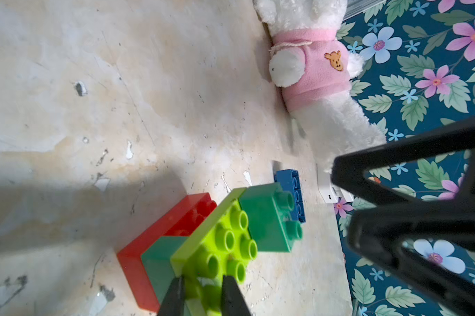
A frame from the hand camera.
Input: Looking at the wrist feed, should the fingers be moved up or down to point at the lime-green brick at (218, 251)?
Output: up
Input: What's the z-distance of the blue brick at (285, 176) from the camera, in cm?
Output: about 27.6 centimeters
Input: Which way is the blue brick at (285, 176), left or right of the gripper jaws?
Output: right
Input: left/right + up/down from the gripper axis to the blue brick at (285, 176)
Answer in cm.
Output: right 9.4 centimeters, down 5.7 centimeters
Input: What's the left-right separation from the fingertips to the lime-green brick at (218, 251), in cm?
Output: right 0.5 centimeters
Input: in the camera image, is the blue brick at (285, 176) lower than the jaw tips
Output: no
